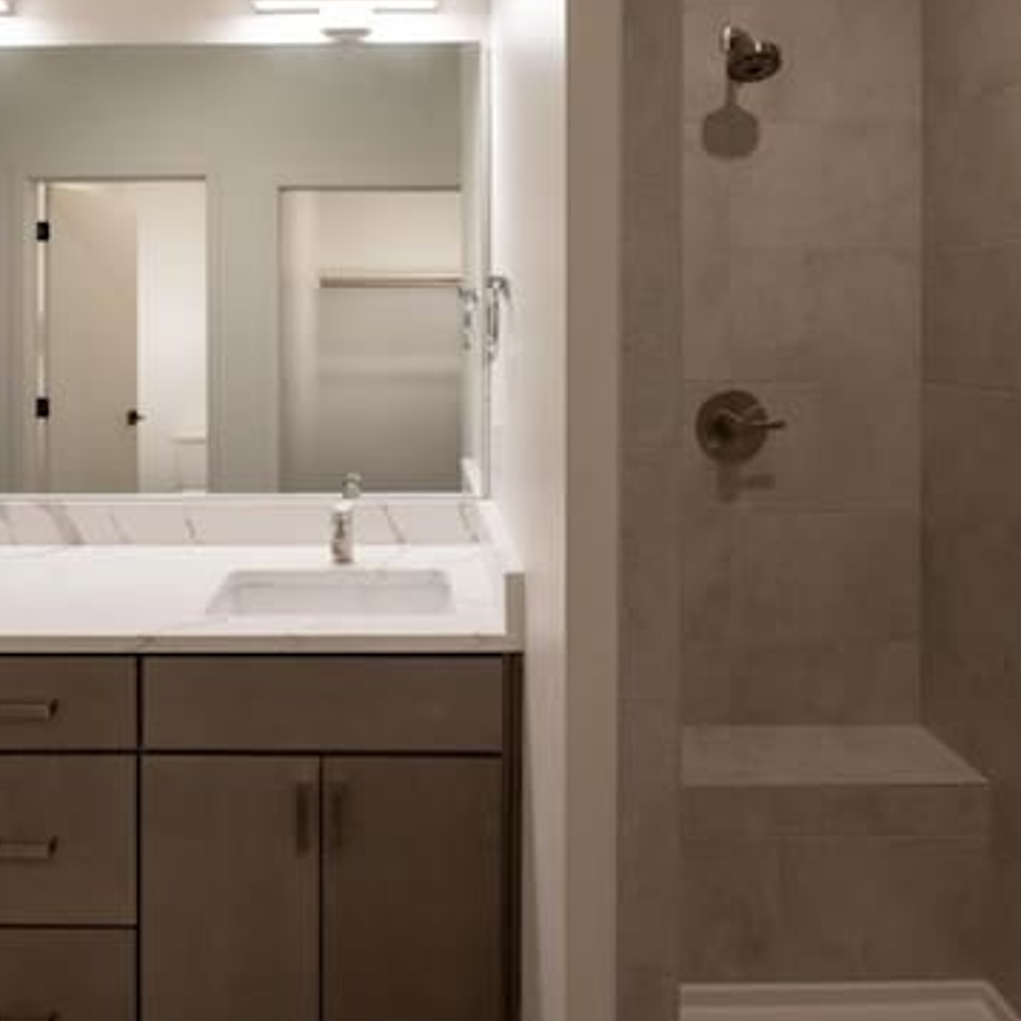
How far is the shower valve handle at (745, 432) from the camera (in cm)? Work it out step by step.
Endpoints: (703, 454), (759, 399)
Real size ≈ 17.9 cm
Apparent size = √((759 - 703)² + (454 - 399)²) = 78 px
Focal length ≈ 1200 px
Depth = focal length · real size / apparent size = 1200 · 17.9 / 78 = 275.4 cm
